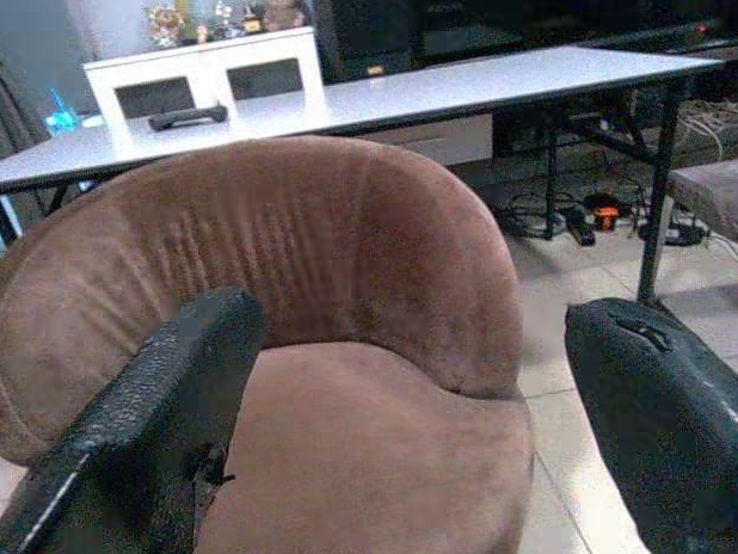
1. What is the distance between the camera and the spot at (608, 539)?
0.859 m.
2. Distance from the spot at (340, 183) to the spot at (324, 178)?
0.031 m.
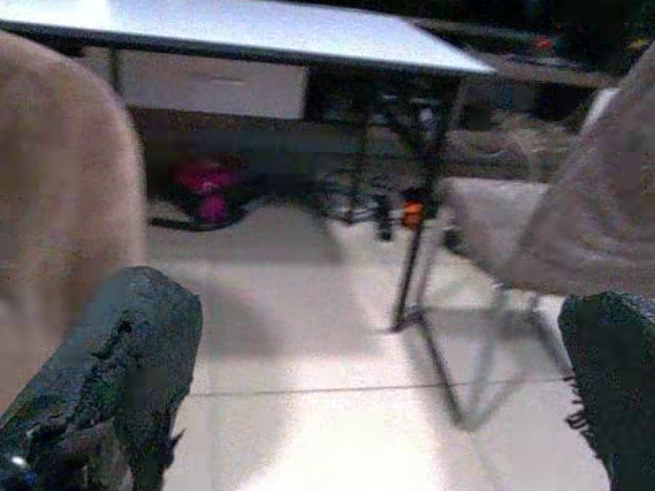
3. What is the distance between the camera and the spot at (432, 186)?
1.182 m.
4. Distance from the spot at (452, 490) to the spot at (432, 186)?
0.610 m.
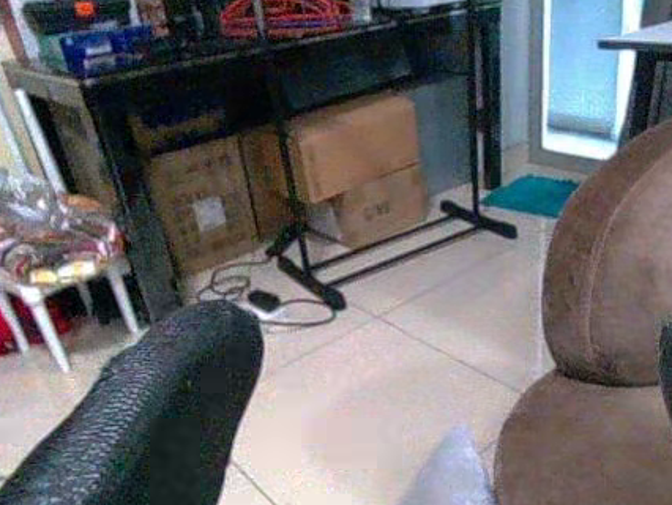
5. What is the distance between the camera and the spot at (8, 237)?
1.565 m.
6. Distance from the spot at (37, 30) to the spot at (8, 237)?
0.616 m.
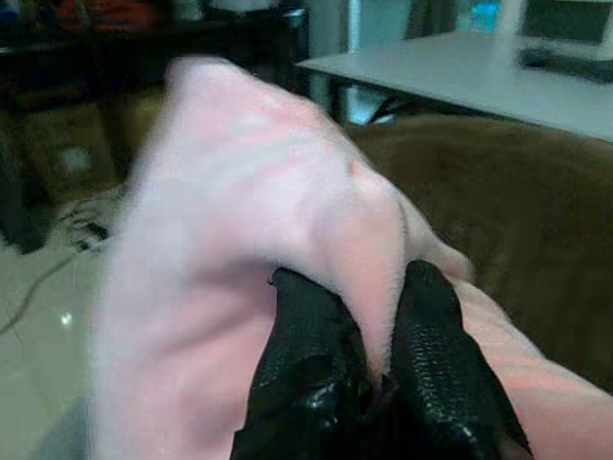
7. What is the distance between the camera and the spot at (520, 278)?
0.517 m.
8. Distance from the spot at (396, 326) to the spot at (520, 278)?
0.510 m.
